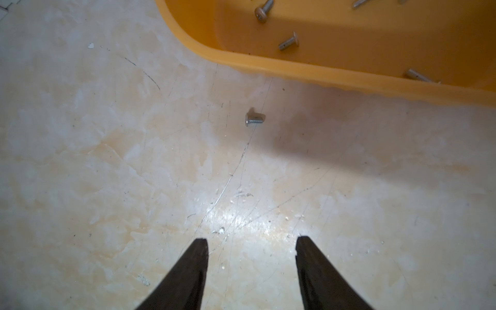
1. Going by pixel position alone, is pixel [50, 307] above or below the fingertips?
below
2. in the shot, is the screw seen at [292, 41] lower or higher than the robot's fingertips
higher
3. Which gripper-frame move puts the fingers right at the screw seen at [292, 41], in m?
0.034 meters right, 0.100 meters up and 0.102 meters forward
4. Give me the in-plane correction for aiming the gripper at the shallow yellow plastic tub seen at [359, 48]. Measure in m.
0.086 meters right and 0.095 meters up
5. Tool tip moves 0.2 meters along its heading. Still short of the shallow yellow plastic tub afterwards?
no
